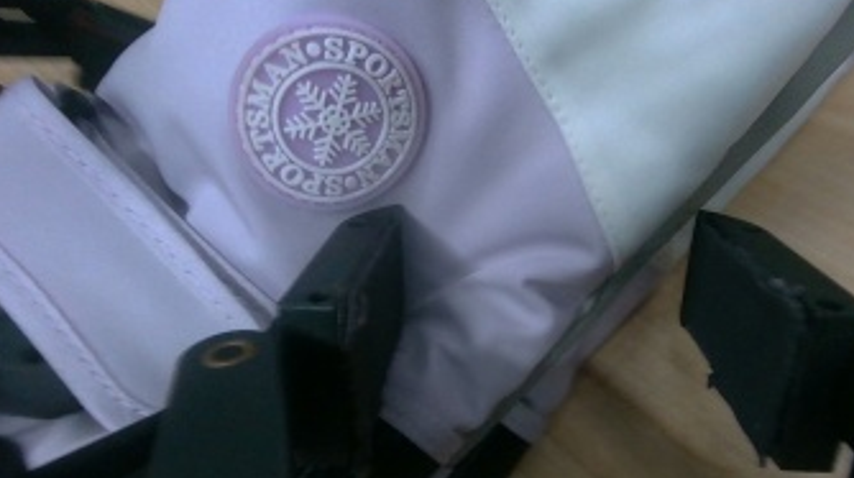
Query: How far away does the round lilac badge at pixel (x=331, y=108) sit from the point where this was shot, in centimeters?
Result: 8.5 centimeters
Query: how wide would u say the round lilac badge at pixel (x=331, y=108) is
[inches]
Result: 1.1 inches
